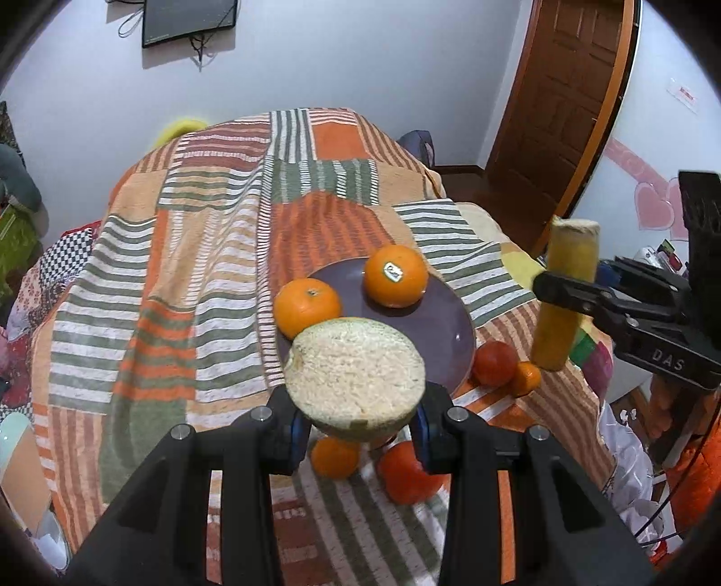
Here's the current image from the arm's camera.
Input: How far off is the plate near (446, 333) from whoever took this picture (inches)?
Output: I'd say 10.6 inches.
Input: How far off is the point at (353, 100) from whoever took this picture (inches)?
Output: I'd say 47.3 inches.
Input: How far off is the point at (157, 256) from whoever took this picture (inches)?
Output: I'd say 12.0 inches.
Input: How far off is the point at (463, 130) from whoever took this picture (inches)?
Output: I'd say 66.5 inches.
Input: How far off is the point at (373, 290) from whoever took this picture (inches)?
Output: I'd say 10.7 inches.
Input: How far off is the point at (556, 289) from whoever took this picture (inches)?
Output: I'd say 5.1 inches.
